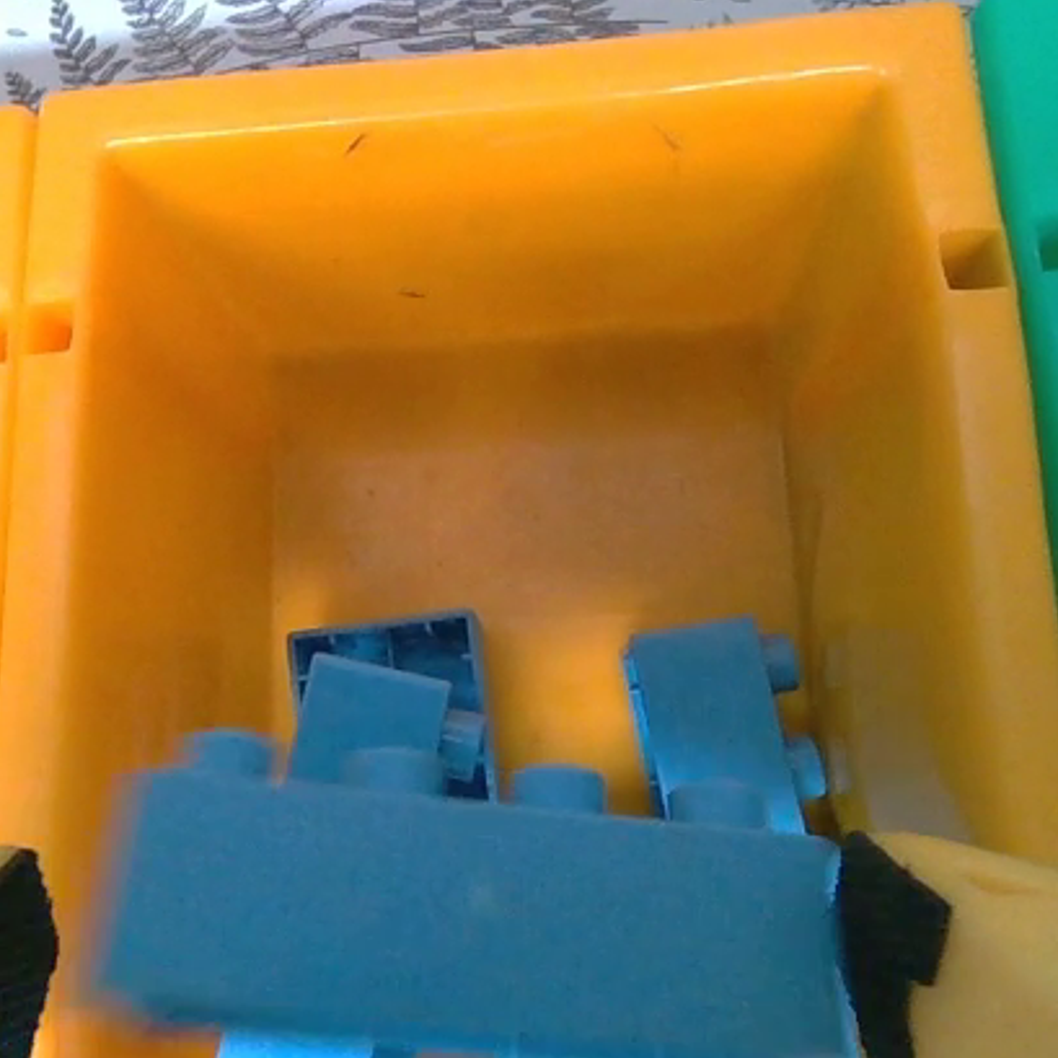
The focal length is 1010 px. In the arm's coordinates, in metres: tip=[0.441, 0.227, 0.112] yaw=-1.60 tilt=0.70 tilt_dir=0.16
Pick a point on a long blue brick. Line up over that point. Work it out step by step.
Long blue brick: at (474, 906)
Spot straight below the gripper: (443, 887)
Offset right in the picture ~ 0.003 m
Offset up in the picture ~ -0.002 m
Picture right, in the arm's axes = (cos(yaw), sin(yaw)) = (cos(-1.60), sin(-1.60)) = (-0.029, -1.000)
Picture up, in the arm's axes = (-sin(yaw), cos(yaw)) = (1.000, -0.029)
Move = offset right * picture right + offset up * picture up = 0.003 * (-0.029, -1.000) + (-0.002) * (1.000, -0.029) = (-0.002, -0.003) m
New position = tip + move = (0.441, 0.227) + (-0.002, -0.003) = (0.439, 0.224) m
Distance to move = sqrt((-0.002)**2 + (-0.003)**2) = 0.004 m
Already lined up (within 0.02 m)? 0.004 < 0.02, so yes
